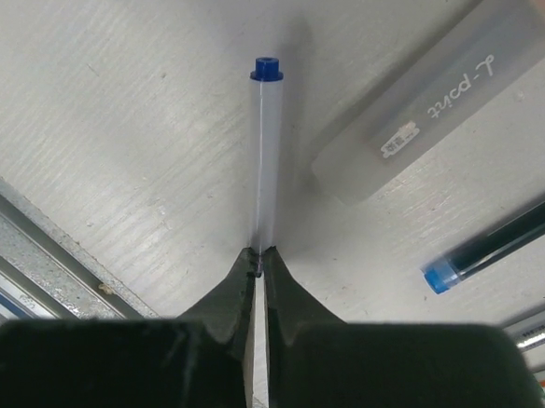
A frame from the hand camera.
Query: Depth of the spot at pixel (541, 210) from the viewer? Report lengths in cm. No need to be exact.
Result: Roughly 13 cm from the viewpoint.
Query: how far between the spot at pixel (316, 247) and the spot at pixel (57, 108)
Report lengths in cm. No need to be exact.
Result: That's roughly 11 cm.
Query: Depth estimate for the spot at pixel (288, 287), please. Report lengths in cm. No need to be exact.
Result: 10 cm.
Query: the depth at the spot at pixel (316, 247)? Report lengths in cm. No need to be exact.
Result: 15 cm.
